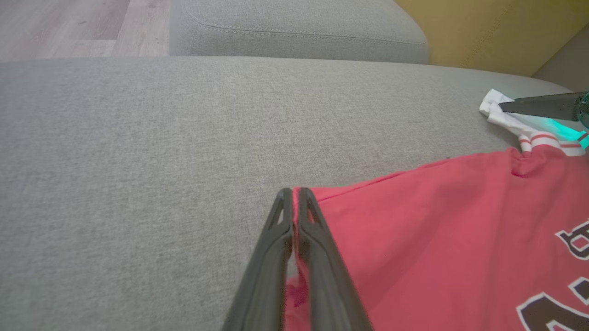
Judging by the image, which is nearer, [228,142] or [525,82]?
[228,142]

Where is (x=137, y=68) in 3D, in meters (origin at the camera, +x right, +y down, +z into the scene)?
(-0.149, -0.102, 0.208)

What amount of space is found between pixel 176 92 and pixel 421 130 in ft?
0.737

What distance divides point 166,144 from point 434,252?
0.192m

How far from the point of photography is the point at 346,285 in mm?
61

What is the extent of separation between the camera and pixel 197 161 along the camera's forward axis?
0.151 metres

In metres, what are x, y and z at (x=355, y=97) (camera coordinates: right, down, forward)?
(0.062, -0.079, 0.227)

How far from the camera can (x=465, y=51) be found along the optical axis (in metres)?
0.499

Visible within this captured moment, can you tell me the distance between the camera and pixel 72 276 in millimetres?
103

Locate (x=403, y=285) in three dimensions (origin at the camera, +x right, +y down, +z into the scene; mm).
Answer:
(63, 63, 127)

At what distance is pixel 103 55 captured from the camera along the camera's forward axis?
769 millimetres

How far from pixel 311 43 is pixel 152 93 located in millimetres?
319

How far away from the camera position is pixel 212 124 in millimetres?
174

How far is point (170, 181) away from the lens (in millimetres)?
140

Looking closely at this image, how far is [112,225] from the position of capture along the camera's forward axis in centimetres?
11.9

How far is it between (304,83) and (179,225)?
17.8 cm

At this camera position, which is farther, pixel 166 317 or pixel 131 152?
pixel 131 152

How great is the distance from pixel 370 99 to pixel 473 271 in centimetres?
16.9

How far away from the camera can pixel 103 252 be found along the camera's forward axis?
11.2 cm

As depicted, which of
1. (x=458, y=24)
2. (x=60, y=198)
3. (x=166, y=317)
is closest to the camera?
(x=166, y=317)

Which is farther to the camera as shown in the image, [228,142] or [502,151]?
[502,151]

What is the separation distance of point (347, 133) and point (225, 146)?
0.100 m

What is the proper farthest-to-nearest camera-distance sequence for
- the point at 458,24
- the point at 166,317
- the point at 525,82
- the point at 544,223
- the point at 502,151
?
the point at 458,24
the point at 525,82
the point at 502,151
the point at 544,223
the point at 166,317
